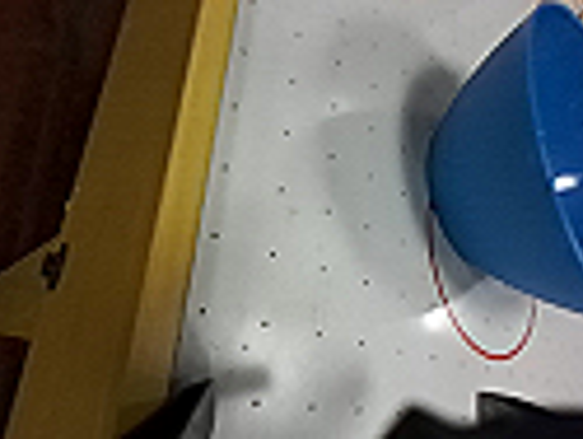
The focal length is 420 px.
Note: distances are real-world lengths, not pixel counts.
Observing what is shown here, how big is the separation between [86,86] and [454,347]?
3.111 ft

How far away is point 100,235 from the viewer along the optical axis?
6.14 inches

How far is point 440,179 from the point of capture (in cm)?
21.3

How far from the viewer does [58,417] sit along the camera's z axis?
5.33 inches

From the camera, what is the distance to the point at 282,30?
18.3cm

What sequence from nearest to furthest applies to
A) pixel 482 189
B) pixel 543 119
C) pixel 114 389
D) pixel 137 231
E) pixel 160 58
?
pixel 114 389 → pixel 137 231 → pixel 160 58 → pixel 482 189 → pixel 543 119

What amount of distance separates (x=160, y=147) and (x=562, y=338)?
0.304 metres

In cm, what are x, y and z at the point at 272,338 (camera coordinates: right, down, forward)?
(-0.7, 4.2, 14.9)

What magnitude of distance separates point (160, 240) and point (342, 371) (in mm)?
94

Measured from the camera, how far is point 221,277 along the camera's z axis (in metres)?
0.141

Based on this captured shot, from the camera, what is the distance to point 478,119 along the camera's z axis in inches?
7.32

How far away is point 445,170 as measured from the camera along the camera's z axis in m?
0.208

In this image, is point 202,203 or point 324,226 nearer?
point 202,203

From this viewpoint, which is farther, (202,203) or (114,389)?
(202,203)

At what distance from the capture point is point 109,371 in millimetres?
110

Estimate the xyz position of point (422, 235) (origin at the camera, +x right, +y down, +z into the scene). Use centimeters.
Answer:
(6.6, 0.8, 21.8)

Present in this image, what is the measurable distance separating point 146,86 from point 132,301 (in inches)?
3.67
